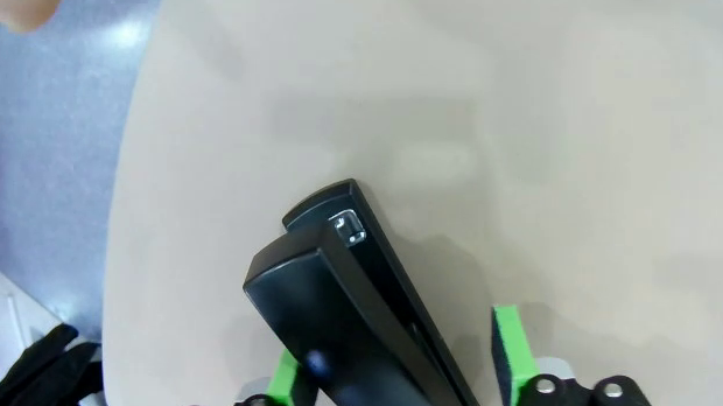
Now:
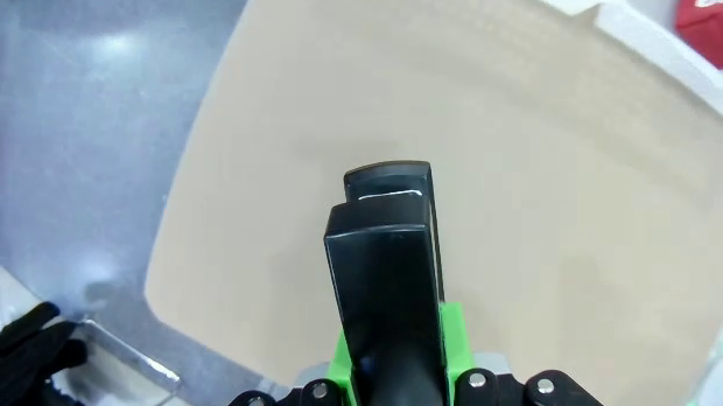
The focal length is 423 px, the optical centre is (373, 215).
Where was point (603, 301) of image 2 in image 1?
out of view
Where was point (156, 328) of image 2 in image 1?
hidden
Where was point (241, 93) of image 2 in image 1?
[207, 53]
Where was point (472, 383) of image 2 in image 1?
on the gripper
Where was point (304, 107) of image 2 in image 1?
[345, 68]
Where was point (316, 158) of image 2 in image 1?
[381, 180]
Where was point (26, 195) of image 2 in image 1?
[31, 211]
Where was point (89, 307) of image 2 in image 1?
hidden
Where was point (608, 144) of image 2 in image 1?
out of view
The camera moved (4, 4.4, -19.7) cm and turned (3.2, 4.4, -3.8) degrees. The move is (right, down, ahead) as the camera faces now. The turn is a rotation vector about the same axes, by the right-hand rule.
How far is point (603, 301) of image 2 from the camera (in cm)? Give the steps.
In image 1: out of view, so can't triangulate
Estimated depth ~ 35.6 cm
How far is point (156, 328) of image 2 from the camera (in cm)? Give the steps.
In image 1: hidden, so can't triangulate
Estimated depth ~ 140.3 cm
